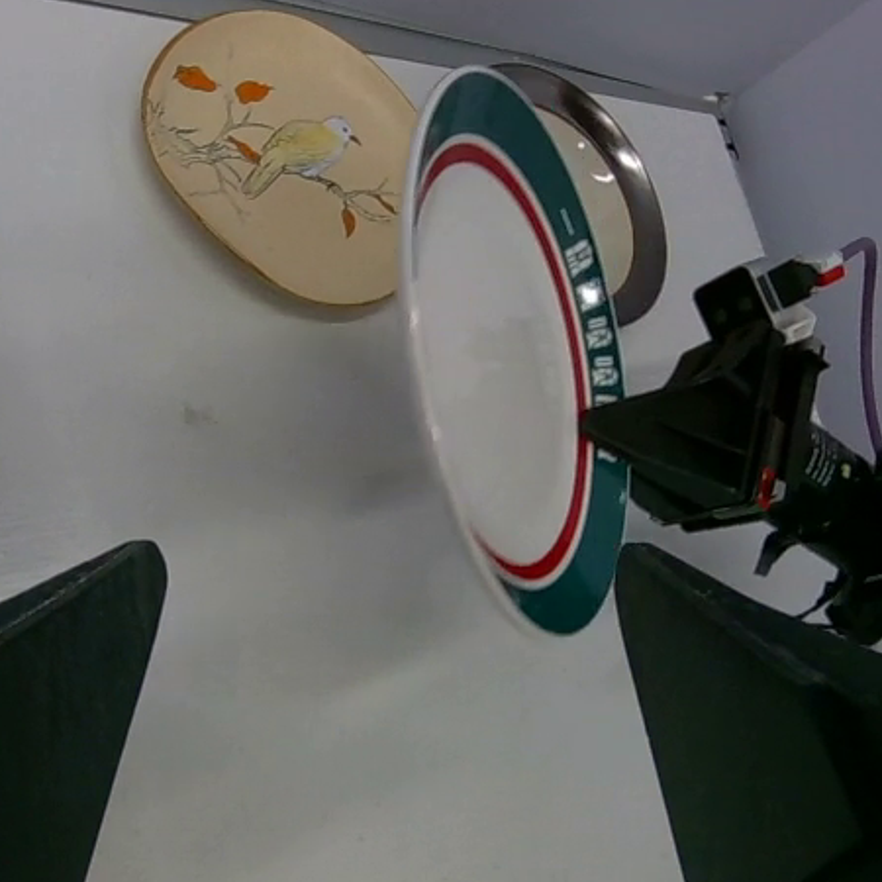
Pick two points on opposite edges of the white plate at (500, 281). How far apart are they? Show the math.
Real size ≈ 20.3 cm
Opposite edges: (464, 69), (566, 632)
Apparent size = √((566 − 464)² + (632 − 69)²) = 572 px
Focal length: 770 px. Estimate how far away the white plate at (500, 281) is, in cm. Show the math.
Distance from the camera = focal length × real size ÷ apparent size = 770 × 20.3 ÷ 572 = 27.3 cm
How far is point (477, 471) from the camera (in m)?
0.27
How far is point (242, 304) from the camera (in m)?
0.45
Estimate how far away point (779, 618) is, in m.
0.10
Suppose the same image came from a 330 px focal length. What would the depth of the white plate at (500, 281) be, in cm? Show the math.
Distance from the camera = focal length × real size ÷ apparent size = 330 × 20.3 ÷ 572 = 11.7 cm
